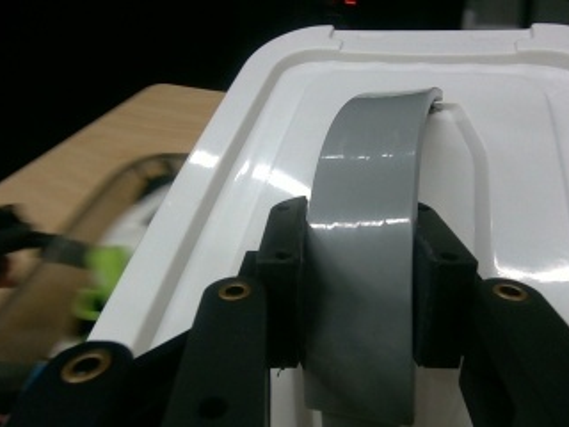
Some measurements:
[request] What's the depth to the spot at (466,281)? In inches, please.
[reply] The camera is 2.8 inches from the spot at (466,281).
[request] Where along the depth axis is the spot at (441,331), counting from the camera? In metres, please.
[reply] The depth is 0.075 metres.
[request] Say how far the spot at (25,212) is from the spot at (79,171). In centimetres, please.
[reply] About 8.7 centimetres apart.
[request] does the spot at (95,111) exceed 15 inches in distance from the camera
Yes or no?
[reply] yes
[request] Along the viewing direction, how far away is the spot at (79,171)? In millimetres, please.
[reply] Around 562 millimetres.
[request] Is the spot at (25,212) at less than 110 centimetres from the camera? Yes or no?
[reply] yes
